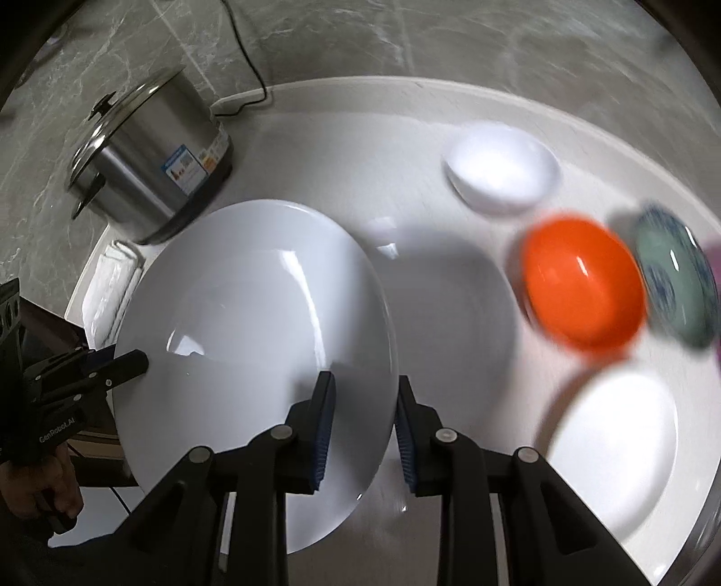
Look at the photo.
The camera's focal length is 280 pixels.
Comparing the white bowl located at column 500, row 174 and the orange bowl located at column 581, row 282, the more distant object is the white bowl.
In this image, the depth of the large white plate located at column 253, row 316 is roughly 169 millimeters.
The range from the camera to the lidded steel pot located at column 153, row 162 is 232 millimeters.
The spot at pixel column 284, row 281 appears at a camera distance of 162 millimeters.
Comparing how far the spot at pixel column 377, row 194 and the spot at pixel column 269, row 244 are from the camera, the nearer is the spot at pixel column 269, row 244.
